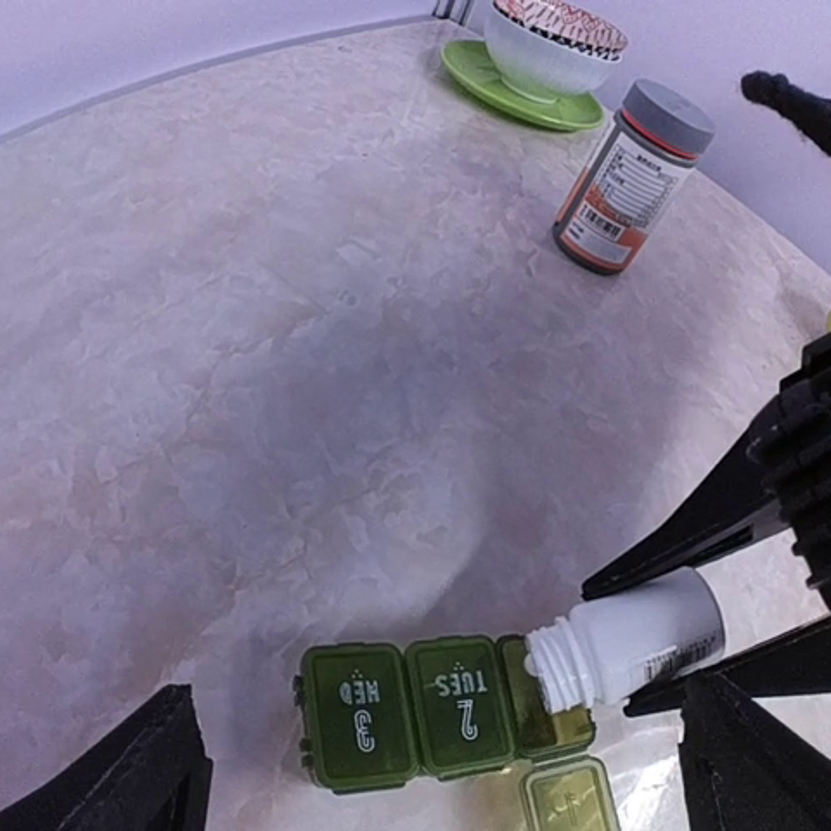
Q1. Across and up/down, how far is the grey cap located at (658, 108) from where the TCP is pointing (cm)? Answer in a sentence.
A1. In the wrist camera view, aligning the jaws with the grey cap located at (658, 108) takes a move of 11.2 cm to the right and 10.9 cm up.

